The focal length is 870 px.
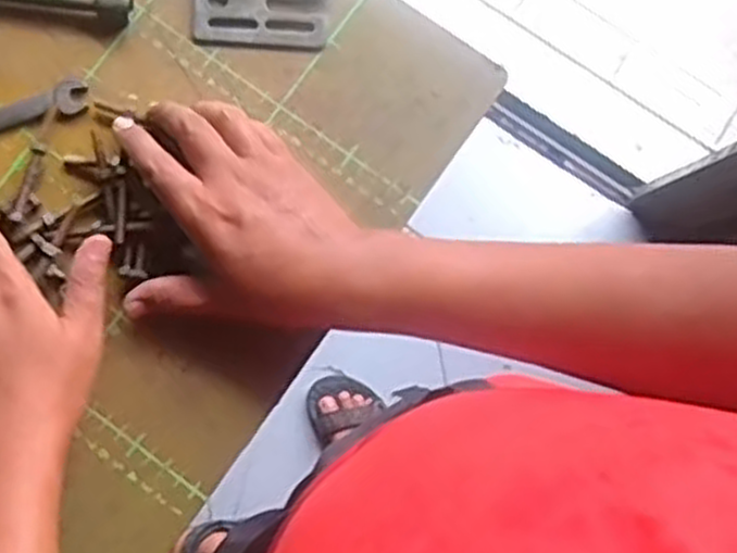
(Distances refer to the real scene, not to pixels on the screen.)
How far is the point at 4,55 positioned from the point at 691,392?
1.305 ft

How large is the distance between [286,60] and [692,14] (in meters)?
1.228

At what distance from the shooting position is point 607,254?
40.4 cm

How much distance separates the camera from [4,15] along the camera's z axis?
48.1 centimetres

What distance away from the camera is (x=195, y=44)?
50.0cm

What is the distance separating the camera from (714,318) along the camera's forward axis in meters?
0.375

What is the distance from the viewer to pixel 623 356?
0.396 meters

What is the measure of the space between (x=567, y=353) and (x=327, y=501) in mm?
126

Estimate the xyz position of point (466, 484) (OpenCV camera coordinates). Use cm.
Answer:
(3.5, 7.6, 33.2)

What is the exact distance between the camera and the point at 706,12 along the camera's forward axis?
1.547 metres

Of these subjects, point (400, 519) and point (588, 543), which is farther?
point (400, 519)

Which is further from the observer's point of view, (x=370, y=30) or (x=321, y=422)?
(x=321, y=422)

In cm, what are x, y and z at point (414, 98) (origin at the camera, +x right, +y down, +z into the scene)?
(2.6, -10.4, 51.1)

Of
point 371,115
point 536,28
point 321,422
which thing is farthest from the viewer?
point 536,28

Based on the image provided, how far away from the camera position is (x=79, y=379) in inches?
16.78

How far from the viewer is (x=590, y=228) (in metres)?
1.483

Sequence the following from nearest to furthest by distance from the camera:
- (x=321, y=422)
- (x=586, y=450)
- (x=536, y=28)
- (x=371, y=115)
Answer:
(x=586, y=450) → (x=371, y=115) → (x=321, y=422) → (x=536, y=28)

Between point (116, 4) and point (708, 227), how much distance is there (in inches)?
40.09

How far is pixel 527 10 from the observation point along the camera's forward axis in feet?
4.892

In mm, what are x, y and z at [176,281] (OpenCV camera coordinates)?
(-102, 3, 457)

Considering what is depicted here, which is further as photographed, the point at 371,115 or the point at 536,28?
the point at 536,28

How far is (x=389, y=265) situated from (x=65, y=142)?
201 millimetres

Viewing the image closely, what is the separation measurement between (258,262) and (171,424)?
108mm
